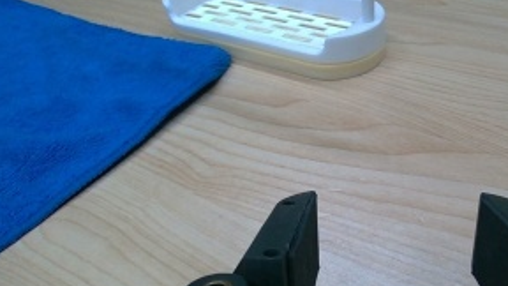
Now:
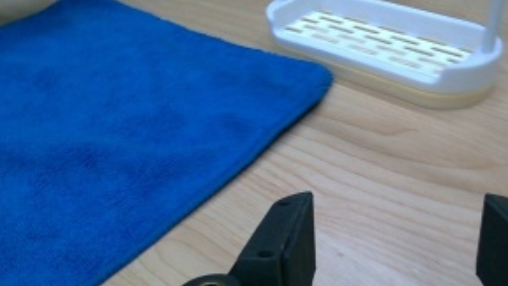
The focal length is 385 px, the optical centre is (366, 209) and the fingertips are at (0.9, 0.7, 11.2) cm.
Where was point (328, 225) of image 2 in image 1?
[212, 191]
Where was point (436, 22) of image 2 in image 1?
out of view
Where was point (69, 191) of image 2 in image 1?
out of view
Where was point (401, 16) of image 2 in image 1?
out of view
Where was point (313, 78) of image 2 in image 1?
[207, 59]
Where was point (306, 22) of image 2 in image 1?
[207, 7]
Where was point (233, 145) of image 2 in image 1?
[125, 127]
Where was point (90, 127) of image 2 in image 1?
out of view
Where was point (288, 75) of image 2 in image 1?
[184, 58]
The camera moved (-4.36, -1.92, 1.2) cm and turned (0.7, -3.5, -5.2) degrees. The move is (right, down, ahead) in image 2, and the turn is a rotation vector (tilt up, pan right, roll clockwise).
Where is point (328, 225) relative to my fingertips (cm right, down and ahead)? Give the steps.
Match in image 1: (212, 191)
Lens distortion: small
Without the rotation = (212, 191) rotated by (-0.7, 3.5, 5.2) degrees = (241, 184)
Parallax in x = 241 - 328 = -87 px
Pixels from centre = 241 - 366 = -125 px
Depth = (focal length * move right - pixels from centre * move ahead) / parallax = (385 * (-4.36) - (-125) * 1.2) / (-87) = (-1678.6 - (-150)) / (-87) = -1528.6 / (-87) = 17.6 cm
Right of the camera = (x - centre x) * depth / focal length = (328 - 366) * 17.6 / 385 = -1.7 cm
Down from the camera = (y - centre y) * depth / focal length = (225 - 209) * 17.6 / 385 = 0.7 cm
Offset = (right, down, depth) - fingertips = (-1.7, 0.7, 17.6) - (0.9, 0.7, 11.2) = (-2.6, 0.0, 6.4) cm
Between the fingers? no
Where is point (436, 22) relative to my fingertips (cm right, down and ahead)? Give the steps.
Match in image 1: out of view, so can't triangulate
Estimated depth: about 25.2 cm
Right of the camera: about 4.6 cm
Down from the camera: about -12.4 cm
Offset = (right, down, depth) - fingertips = (4.6, -12.4, 25.2) - (0.9, 0.7, 11.2) = (3.7, -13.1, 14.0) cm
Between the fingers? no
